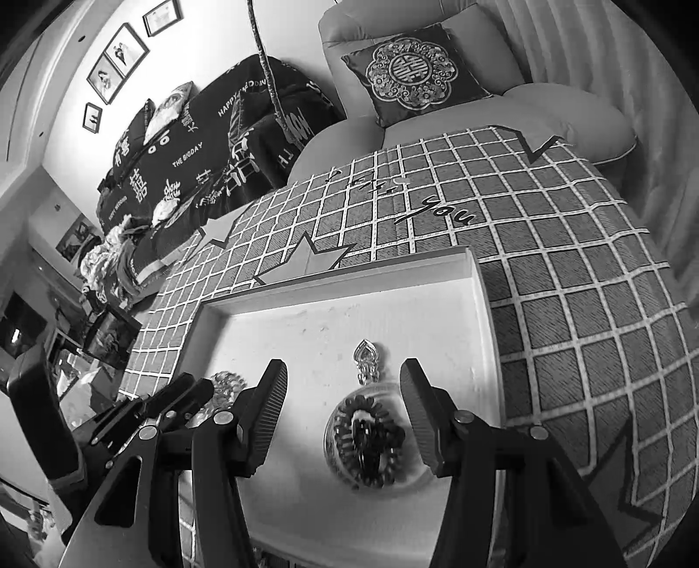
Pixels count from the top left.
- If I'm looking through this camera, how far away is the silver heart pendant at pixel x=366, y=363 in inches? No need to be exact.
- 7 inches
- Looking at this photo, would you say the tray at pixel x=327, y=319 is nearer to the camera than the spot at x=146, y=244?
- yes
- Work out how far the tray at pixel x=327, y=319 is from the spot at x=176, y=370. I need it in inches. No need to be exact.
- 7 inches
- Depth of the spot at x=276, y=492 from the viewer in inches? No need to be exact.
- 6 inches
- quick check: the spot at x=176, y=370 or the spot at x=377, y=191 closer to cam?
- the spot at x=176, y=370
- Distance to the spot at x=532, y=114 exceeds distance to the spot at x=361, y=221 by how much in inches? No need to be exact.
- 6 inches
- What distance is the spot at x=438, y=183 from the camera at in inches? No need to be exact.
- 11 inches
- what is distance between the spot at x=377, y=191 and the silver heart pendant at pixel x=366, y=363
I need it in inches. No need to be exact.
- 9 inches
